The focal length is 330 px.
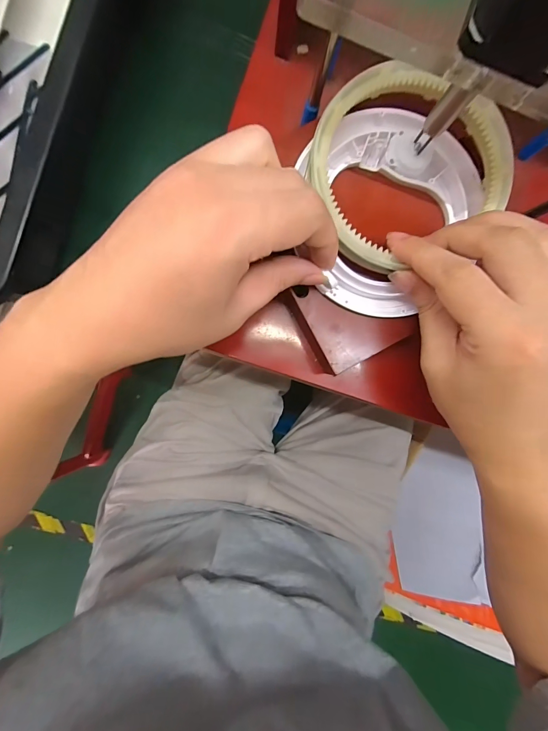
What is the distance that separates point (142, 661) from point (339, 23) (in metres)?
0.386

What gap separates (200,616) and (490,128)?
428 mm

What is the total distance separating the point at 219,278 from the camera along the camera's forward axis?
0.144m

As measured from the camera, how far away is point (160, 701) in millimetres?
225

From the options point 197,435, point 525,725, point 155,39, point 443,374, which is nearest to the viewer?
point 443,374

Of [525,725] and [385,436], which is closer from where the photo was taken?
[525,725]

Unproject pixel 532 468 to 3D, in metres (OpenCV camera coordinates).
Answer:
(0.149, 0.060, 0.192)

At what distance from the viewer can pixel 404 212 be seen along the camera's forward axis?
229 millimetres

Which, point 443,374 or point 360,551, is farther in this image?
point 360,551

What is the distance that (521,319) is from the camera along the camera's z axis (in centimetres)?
15.5

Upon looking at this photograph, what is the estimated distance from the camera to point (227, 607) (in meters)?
0.300

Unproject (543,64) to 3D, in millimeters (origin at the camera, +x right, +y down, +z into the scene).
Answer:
(101, -113, 125)

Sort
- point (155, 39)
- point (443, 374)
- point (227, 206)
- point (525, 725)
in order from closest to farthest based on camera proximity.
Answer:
point (227, 206)
point (443, 374)
point (525, 725)
point (155, 39)

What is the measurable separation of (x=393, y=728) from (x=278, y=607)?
0.370ft

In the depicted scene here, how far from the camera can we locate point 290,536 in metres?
0.394

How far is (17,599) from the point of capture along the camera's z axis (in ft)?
3.046

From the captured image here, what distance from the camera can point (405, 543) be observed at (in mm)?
973

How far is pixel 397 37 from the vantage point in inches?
5.28

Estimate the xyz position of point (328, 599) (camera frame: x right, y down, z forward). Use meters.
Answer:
(0.058, 0.248, 0.354)

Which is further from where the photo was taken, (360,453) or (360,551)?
(360,453)

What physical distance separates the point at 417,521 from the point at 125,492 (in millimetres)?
843

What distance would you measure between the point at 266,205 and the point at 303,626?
36.0 cm

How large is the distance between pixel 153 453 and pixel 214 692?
25.6cm
